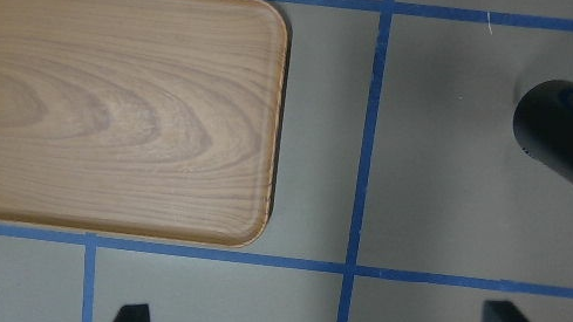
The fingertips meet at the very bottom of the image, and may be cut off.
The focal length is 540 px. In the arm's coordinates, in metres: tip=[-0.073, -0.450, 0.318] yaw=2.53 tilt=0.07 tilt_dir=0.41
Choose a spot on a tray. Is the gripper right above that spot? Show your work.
Tray: at (104, 108)
Going straight down, the gripper lands at: (298, 123)
Offset right in the image ~ -0.173 m
Offset up in the image ~ 0.015 m
Image right, in the arm's axes = (cos(yaw), sin(yaw)) = (cos(2.53), sin(2.53)) = (-0.819, 0.574)
Image up, in the arm's axes = (-sin(yaw), cos(yaw)) = (-0.574, -0.819)
Move = offset right * image right + offset up * image up = -0.173 * (-0.819, 0.574) + 0.015 * (-0.574, -0.819) = (0.133, -0.112) m
New position = tip + move = (-0.073, -0.450) + (0.133, -0.112) = (0.060, -0.562) m
Distance to move = sqrt(0.133**2 + (-0.112)**2) = 0.174 m
Lined up (within 0.02 m)? 0.174 >= 0.02, so no
